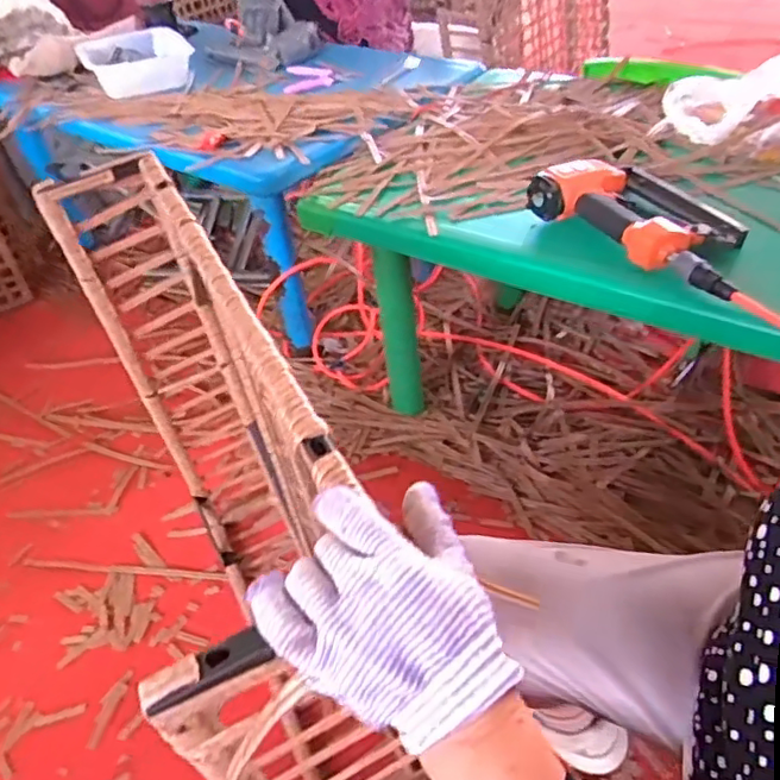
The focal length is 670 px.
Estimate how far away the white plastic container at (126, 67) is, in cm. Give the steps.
Endpoints: (81, 64), (193, 47)
Real span ≈ 24.2 cm
Apparent span = √((193 - 81)² + (64 - 47)²) = 113 px
Depth = focal length × real span / apparent span = 670 × 24.2 / 113 = 143.5 cm
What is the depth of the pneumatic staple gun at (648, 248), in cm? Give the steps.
Endpoints: (527, 188), (737, 290)
Real span ≈ 26.7 cm
Apparent span = √((737 - 527)² + (290 - 188)²) = 233 px
Depth = focal length × real span / apparent span = 670 × 26.7 / 233 = 76.8 cm
